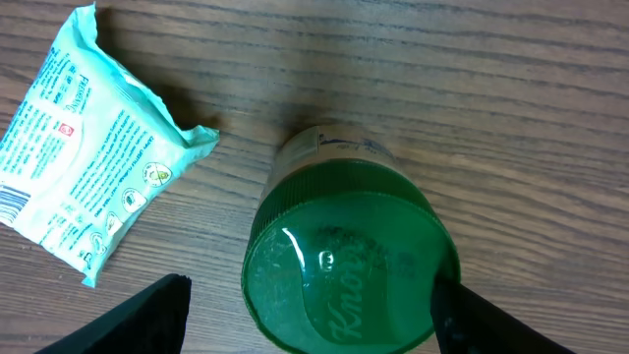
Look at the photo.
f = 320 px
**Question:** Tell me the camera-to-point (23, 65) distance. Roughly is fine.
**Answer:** I'd estimate 6 inches.

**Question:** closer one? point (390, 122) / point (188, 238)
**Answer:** Looks like point (390, 122).

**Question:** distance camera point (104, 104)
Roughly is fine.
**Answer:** Maybe 5 inches.

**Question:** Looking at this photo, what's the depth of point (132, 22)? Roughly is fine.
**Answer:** 6 inches from the camera.

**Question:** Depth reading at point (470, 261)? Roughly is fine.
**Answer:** The camera is 8 inches from point (470, 261).

